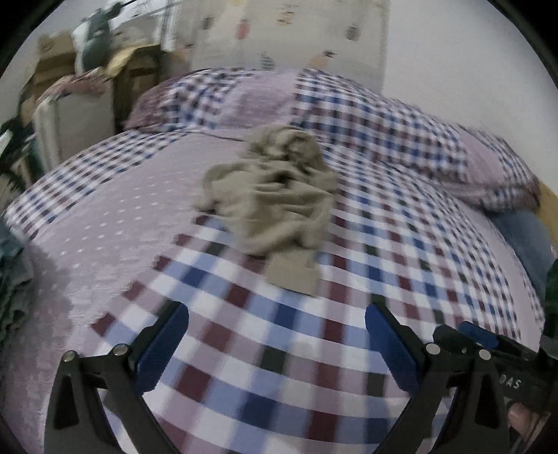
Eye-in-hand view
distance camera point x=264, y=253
approximately 24.0 centimetres
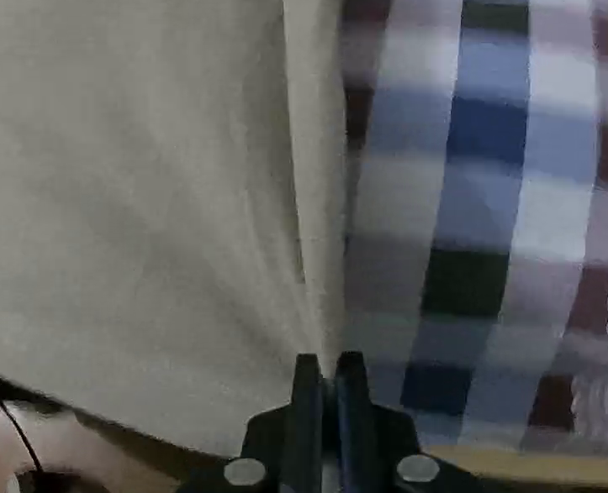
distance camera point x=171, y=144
approximately 17.7 centimetres
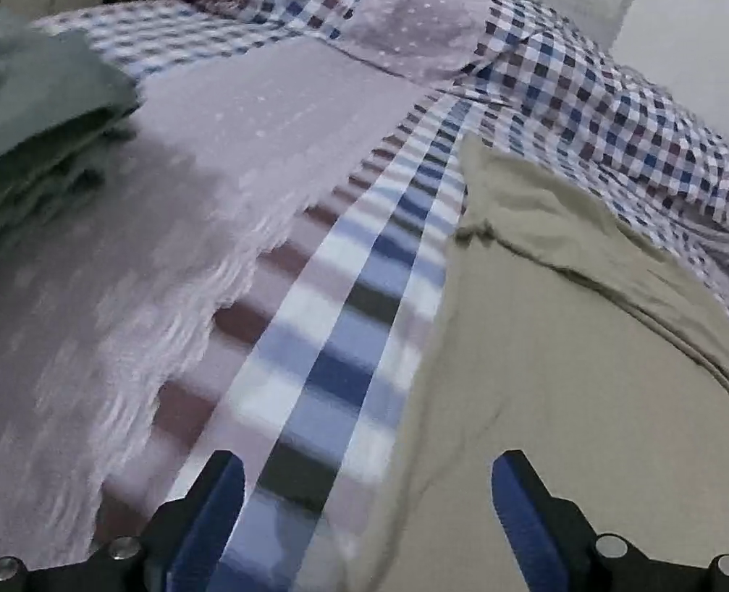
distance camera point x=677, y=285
approximately 48.9 centimetres
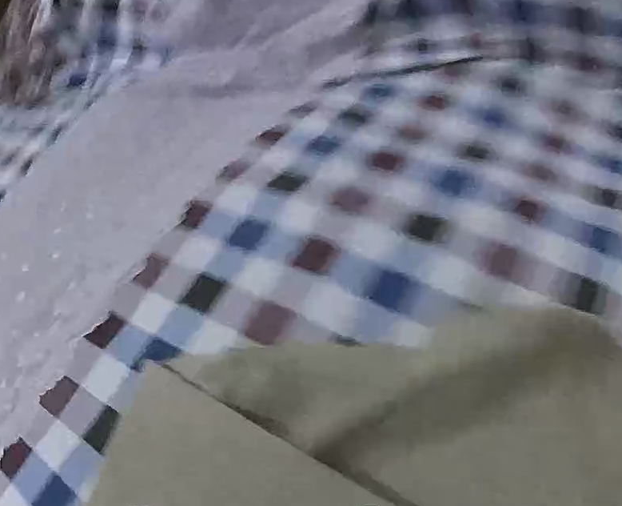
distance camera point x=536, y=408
approximately 20.0 centimetres
